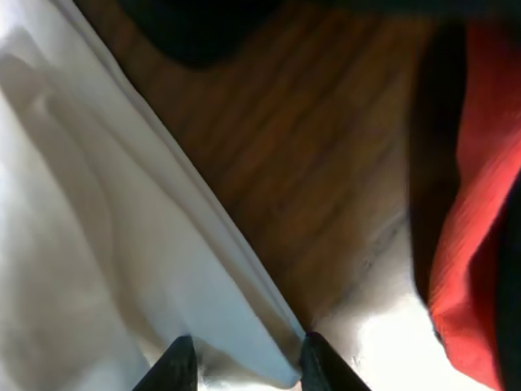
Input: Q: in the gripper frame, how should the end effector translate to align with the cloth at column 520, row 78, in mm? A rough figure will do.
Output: The offset is 40 millimeters to the right and 66 millimeters up.
